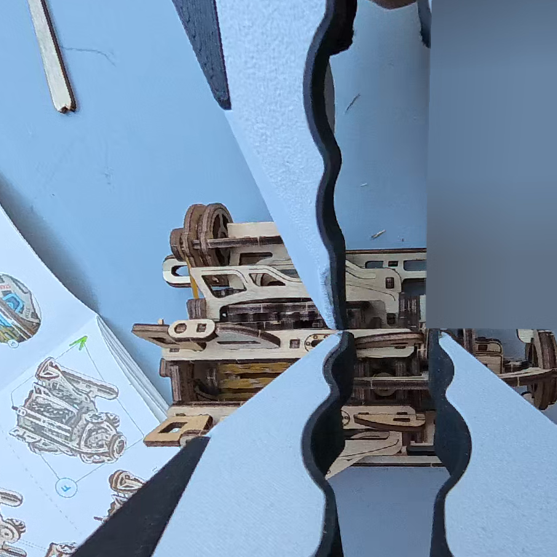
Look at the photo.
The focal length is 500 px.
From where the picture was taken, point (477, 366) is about 11 centimeters away.
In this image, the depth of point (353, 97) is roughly 24 centimeters.
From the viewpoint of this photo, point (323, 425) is 10 centimeters away.
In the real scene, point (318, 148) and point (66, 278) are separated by 18 centimeters, point to point.
